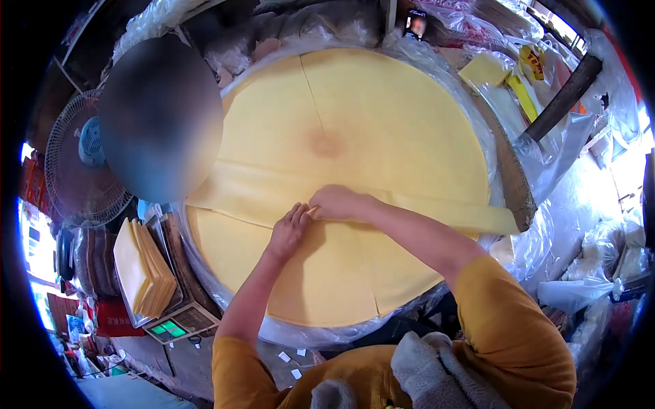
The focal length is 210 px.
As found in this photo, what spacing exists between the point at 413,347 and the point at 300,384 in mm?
186

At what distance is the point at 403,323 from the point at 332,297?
0.564 feet

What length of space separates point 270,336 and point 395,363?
0.303 metres

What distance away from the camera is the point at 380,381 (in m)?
0.211

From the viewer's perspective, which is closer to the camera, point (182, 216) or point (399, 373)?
point (399, 373)

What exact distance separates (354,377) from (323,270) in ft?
0.802

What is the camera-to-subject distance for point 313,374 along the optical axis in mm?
260

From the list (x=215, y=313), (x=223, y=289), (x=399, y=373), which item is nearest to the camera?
(x=399, y=373)

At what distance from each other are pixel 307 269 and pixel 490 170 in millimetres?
532

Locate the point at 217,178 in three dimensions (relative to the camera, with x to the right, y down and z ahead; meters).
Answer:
(-0.336, -0.061, 0.502)

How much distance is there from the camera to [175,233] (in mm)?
402

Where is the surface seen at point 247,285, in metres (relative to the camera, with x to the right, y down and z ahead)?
(-0.174, 0.160, 0.343)

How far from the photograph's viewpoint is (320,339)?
0.381 metres

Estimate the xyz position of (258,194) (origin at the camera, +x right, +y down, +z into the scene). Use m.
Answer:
(-0.202, -0.015, 0.489)

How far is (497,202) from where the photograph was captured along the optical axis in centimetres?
44.2

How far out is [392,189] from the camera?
0.489 metres

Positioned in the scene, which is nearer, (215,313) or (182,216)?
(215,313)

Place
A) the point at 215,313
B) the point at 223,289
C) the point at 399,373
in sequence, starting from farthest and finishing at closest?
the point at 223,289, the point at 215,313, the point at 399,373

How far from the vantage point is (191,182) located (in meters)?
0.488

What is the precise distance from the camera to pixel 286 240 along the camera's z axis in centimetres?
39.8

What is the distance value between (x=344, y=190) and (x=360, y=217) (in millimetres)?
65

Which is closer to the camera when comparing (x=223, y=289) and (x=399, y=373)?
(x=399, y=373)

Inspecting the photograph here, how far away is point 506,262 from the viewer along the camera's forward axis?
0.610 m
